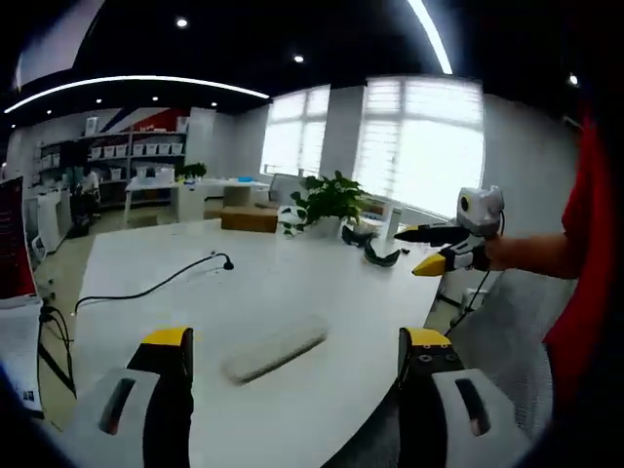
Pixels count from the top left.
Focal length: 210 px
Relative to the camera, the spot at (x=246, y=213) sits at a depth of 1.06 m.
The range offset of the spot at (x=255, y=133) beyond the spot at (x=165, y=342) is 4.73 m.
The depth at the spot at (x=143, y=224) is 2.82 m.
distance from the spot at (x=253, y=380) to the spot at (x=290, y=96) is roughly 4.90 m
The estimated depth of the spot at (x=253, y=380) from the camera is 0.30 m.
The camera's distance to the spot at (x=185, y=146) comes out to 4.68 m.
